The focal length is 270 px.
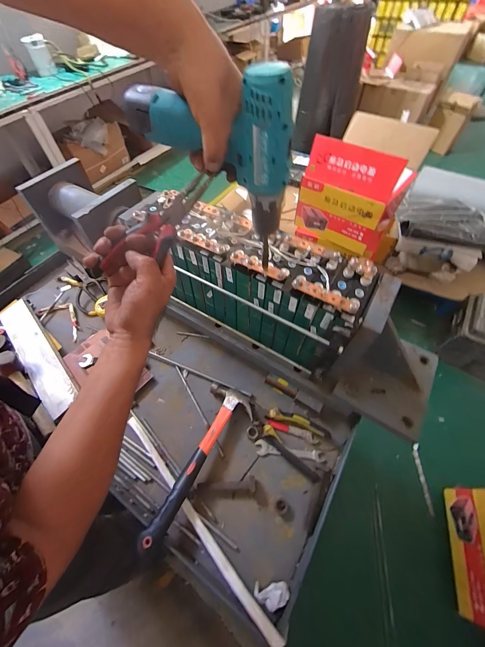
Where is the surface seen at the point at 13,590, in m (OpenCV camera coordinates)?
(-0.190, 0.217, 0.220)

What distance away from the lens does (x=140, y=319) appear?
0.305 metres

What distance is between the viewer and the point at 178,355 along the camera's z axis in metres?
0.708

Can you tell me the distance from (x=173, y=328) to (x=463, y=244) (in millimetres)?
1432

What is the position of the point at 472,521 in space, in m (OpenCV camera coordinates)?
(0.728, 0.625, 0.932)

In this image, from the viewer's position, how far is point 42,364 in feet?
2.123

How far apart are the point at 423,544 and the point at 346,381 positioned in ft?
3.210

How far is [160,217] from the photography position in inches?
12.44

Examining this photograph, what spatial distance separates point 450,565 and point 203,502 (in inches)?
37.92

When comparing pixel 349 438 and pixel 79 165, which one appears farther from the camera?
pixel 79 165

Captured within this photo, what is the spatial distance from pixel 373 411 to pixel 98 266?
528 millimetres

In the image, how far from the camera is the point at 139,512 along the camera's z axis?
53.9 centimetres

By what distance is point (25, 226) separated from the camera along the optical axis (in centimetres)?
188.5

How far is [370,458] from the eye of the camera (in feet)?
4.140

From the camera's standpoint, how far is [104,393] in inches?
11.99

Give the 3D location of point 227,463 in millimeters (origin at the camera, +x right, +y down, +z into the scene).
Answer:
(-37, 294, 582)

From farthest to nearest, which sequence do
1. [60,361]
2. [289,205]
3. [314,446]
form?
1. [289,205]
2. [60,361]
3. [314,446]

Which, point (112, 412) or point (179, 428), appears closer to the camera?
point (112, 412)

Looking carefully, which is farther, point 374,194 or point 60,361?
point 374,194

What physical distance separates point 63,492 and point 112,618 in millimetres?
998

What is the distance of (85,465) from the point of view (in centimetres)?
28.9

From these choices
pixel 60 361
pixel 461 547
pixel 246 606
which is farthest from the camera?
pixel 461 547

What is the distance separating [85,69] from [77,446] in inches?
108.35
